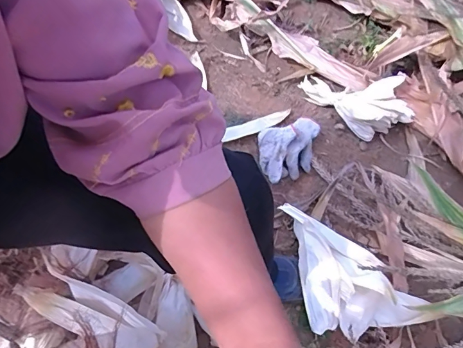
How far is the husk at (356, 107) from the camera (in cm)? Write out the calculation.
Opposite edges: (298, 86), (404, 81)
Real span ≈ 24.6 cm
Apparent span = √((404 - 298)² + (86 - 81)²) = 106 px
Focal length ≈ 390 px
Depth = focal length × real span / apparent span = 390 × 24.6 / 106 = 90.5 cm
